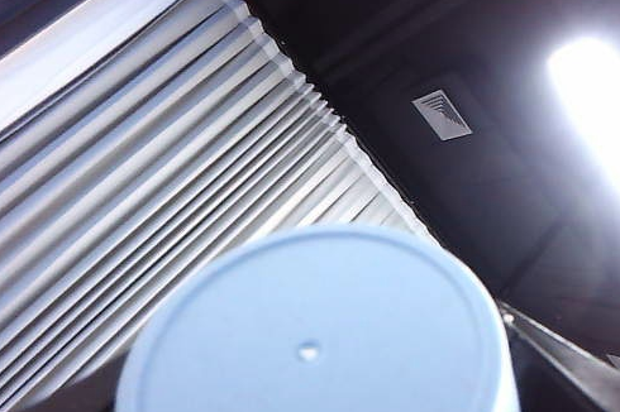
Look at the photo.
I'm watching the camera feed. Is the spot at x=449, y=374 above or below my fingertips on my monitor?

below

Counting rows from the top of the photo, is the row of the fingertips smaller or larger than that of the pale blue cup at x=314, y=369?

smaller

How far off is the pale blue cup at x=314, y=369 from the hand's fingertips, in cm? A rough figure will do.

5

